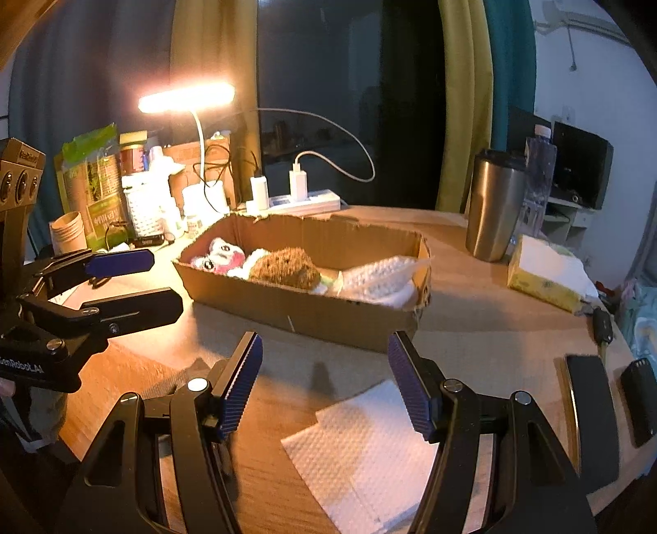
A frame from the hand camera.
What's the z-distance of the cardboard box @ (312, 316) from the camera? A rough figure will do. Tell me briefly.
Roughly 8 in.
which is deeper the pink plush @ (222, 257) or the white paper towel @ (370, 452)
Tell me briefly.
That's the pink plush.
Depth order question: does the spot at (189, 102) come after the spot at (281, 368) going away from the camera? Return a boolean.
True
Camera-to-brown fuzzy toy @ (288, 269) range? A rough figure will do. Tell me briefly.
Depth: 9 in.
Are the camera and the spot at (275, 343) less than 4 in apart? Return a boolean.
False
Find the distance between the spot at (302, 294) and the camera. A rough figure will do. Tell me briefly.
Roughly 8 in from the viewpoint.
